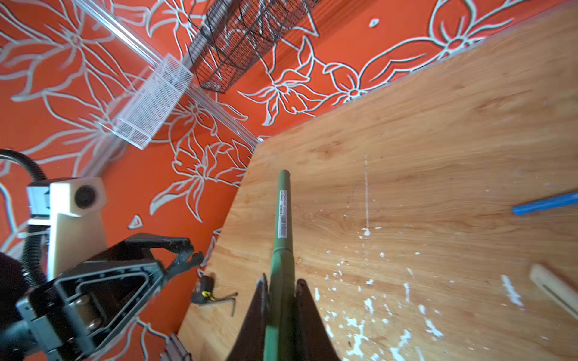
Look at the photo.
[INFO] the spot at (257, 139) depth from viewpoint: 96.0 centimeters.
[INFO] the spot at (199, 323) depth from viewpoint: 57.7 centimeters.
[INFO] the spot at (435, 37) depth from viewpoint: 43.3 centimeters.
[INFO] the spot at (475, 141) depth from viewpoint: 31.4 centimeters.
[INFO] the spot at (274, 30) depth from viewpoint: 52.4 centimeters.
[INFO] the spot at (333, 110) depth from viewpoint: 65.8 centimeters.
